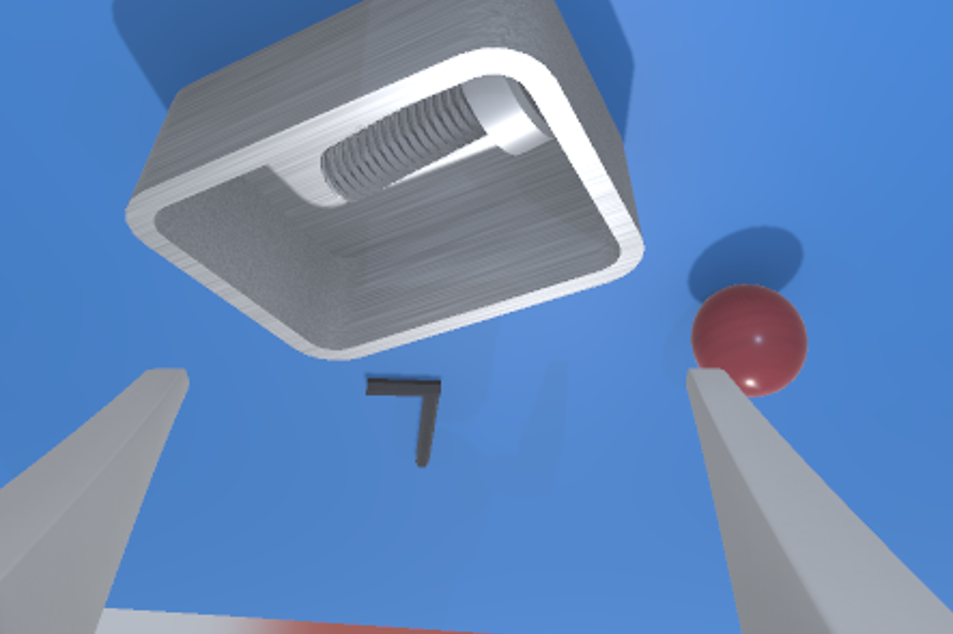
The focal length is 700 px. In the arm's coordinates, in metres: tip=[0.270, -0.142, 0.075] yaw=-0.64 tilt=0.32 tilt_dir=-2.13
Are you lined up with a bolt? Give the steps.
Bolt: at (435, 134)
Going straight down, the gripper lands at: (448, 138)
Gap right in the picture ≈ -0.003 m
Gap up in the picture ≈ 0.002 m
Picture right, in the arm's axes = (cos(yaw), sin(yaw)) = (cos(-0.64), sin(-0.64)) = (0.802, -0.597)
Picture up, in the arm's axes = (-sin(yaw), cos(yaw)) = (0.597, 0.802)
Move = gap right × picture right + gap up × picture up = -0.003 × (0.802, -0.597) + 0.002 × (0.597, 0.802) = (-0.001, 0.003) m
Goal = tip + move = (0.270, -0.142) + (-0.001, 0.003) = (0.269, -0.139) m
Length of the move = √((-0.001)² + 0.003²) = 0.003 m
Lined up (within 0.02 m)? 0.003 < 0.02, so yes
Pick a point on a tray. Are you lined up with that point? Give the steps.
Tray: at (420, 226)
Going straight down, the gripper lands at: (448, 138)
Gap right in the picture ≈ -0.012 m
Gap up in the picture ≈ -0.055 m
Picture right, in the arm's axes = (cos(yaw), sin(yaw)) = (cos(-0.64), sin(-0.64)) = (0.802, -0.597)
Picture up, in the arm's axes = (-sin(yaw), cos(yaw)) = (0.597, 0.802)
Move = gap right × picture right + gap up × picture up = -0.012 × (0.802, -0.597) + (-0.055) × (0.597, 0.802) = (-0.042, -0.037) m
Goal = tip + move = (0.270, -0.142) + (-0.042, -0.037) = (0.228, -0.179) m
Length of the move = √((-0.042)² + (-0.037)²) = 0.056 m
Lined up (within 0.02 m)? 0.056 ≥ 0.02, so no
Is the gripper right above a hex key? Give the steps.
Hex key: at (427, 407)
Going straight down, the gripper lands at: (448, 138)
Gap right in the picture ≈ -0.019 m
Gap up in the picture ≈ -0.174 m
Picture right, in the arm's axes = (cos(yaw), sin(yaw)) = (cos(-0.64), sin(-0.64)) = (0.802, -0.597)
Picture up, in the arm's axes = (-sin(yaw), cos(yaw)) = (0.597, 0.802)
Move = gap right × picture right + gap up × picture up = -0.019 × (0.802, -0.597) + (-0.174) × (0.597, 0.802) = (-0.119, -0.128) m
Goal = tip + move = (0.270, -0.142) + (-0.119, -0.128) = (0.151, -0.270) m
Length of the move = √((-0.119)² + (-0.128)²) = 0.175 m
Lined up (within 0.02 m)? 0.175 ≥ 0.02, so no
